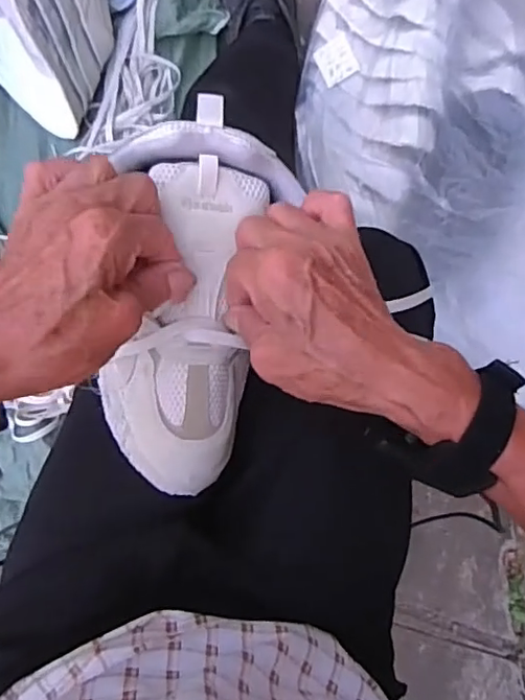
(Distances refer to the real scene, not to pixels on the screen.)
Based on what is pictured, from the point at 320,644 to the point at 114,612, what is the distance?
0.474ft

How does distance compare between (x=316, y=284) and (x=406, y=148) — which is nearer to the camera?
(x=316, y=284)

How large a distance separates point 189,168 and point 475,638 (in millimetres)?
818

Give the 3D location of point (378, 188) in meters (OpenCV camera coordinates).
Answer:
(0.126, -0.173, 0.660)

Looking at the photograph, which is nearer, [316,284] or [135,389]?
[316,284]

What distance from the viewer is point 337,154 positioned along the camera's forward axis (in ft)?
2.236

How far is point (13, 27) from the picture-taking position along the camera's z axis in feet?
2.463

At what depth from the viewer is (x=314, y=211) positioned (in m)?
0.355

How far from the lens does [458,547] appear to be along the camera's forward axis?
0.850m

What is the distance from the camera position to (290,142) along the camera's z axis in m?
0.707

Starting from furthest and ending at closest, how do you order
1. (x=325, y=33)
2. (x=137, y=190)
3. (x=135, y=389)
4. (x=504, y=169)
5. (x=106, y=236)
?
(x=325, y=33) > (x=504, y=169) > (x=135, y=389) > (x=137, y=190) > (x=106, y=236)

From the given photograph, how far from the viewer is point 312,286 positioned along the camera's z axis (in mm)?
302

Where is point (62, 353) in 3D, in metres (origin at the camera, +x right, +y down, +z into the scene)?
(-0.093, 0.003, 0.279)

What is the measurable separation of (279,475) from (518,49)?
51.2 cm

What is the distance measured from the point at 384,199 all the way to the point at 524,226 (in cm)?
14.8

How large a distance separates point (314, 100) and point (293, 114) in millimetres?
35

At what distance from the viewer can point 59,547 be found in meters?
0.427

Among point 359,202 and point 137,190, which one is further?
point 359,202

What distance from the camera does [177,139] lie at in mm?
355

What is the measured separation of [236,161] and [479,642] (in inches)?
32.00

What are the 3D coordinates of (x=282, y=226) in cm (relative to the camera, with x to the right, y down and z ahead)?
(1.2, -6.9, 34.6)

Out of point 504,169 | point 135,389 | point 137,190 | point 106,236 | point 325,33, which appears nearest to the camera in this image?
point 106,236

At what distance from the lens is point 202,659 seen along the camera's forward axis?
0.333 meters
